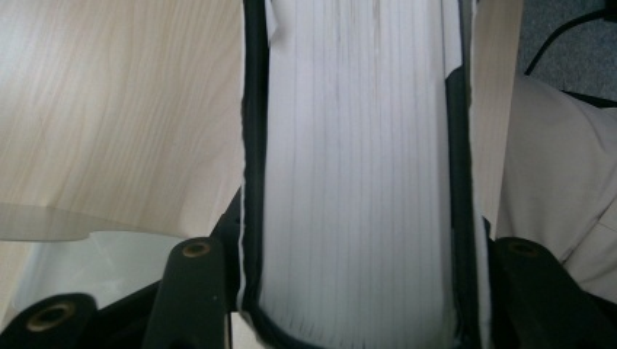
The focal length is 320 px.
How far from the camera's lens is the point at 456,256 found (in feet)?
0.224

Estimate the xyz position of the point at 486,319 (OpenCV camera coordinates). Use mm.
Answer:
(37, 30, 64)

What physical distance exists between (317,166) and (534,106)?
36.3 centimetres

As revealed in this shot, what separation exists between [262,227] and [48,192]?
0.970ft

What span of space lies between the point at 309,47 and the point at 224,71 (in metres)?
0.237

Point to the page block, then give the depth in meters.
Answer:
(357, 181), 0.072 meters

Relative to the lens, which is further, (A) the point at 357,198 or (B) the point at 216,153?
(B) the point at 216,153

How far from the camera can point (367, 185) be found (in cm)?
7.1

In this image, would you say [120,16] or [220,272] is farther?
[120,16]

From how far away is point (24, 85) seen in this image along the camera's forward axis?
296 millimetres

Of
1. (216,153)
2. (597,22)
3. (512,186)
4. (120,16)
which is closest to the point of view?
(216,153)

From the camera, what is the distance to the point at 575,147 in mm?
325

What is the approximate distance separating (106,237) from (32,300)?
0.251 feet

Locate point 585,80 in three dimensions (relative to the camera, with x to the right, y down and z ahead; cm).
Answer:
(91.8, -31.2, 103.9)

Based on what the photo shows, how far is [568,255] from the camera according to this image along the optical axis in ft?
1.092

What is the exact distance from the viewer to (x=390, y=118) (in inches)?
2.82

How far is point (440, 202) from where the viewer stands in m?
0.069

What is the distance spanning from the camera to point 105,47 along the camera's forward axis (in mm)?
300
